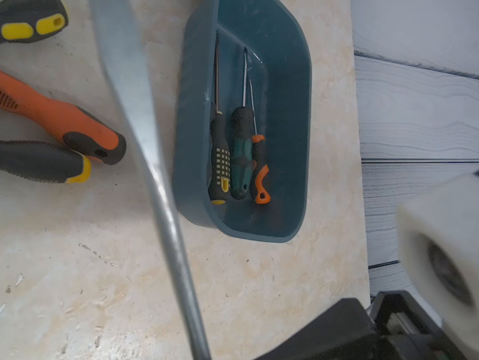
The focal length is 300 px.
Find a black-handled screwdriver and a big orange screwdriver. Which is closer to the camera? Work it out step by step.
Black-handled screwdriver: at (243, 114), depth ≈ 33.9 cm
Big orange screwdriver: at (75, 127), depth ≈ 21.5 cm
Comparison: 21.5 < 33.9
Answer: big orange screwdriver
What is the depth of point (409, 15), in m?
0.573
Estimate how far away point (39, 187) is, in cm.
22.3
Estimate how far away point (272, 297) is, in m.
0.411
